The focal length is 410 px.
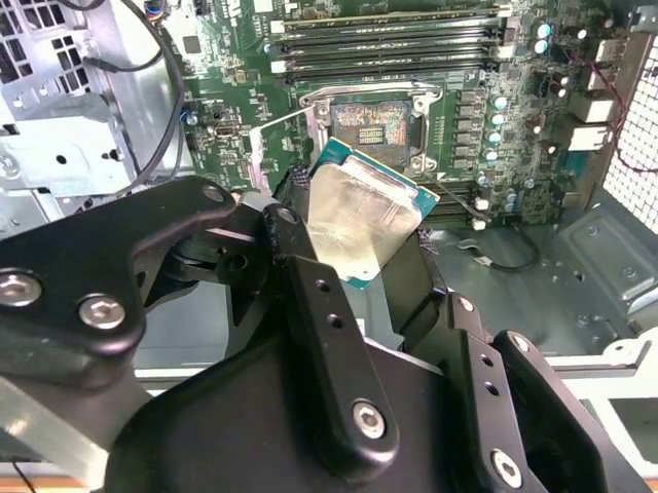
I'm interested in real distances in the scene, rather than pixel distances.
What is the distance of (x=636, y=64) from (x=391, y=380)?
0.280 meters

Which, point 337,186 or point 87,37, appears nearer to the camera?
point 337,186

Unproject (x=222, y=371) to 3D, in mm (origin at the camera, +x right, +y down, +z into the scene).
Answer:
(-17, 21, 66)

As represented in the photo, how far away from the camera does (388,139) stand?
0.309 meters

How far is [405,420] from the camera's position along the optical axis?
7.4 cm

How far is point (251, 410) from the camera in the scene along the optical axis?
0.204 ft

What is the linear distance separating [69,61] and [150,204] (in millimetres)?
262

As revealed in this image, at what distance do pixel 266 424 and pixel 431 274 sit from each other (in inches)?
3.25

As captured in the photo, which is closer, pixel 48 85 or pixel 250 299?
pixel 250 299

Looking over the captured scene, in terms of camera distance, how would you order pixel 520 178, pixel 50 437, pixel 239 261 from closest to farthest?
pixel 50 437 → pixel 239 261 → pixel 520 178

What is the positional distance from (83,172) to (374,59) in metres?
0.200

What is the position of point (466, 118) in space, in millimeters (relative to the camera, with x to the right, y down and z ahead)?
(103, -93, 299)

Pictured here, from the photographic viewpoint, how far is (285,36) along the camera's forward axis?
267mm

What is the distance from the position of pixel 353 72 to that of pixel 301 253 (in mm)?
223

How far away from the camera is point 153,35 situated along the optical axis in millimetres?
266

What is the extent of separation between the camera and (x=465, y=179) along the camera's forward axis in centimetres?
33.0

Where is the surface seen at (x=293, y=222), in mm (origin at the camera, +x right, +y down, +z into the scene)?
(-9, -6, 113)

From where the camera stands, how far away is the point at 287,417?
0.209 ft

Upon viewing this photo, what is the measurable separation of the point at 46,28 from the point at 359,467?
1.049 feet

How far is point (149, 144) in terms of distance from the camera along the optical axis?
33.3 cm

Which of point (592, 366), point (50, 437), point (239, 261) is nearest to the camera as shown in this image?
point (50, 437)

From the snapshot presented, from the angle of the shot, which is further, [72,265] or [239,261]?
[239,261]

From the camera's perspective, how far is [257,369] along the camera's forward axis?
0.069 m
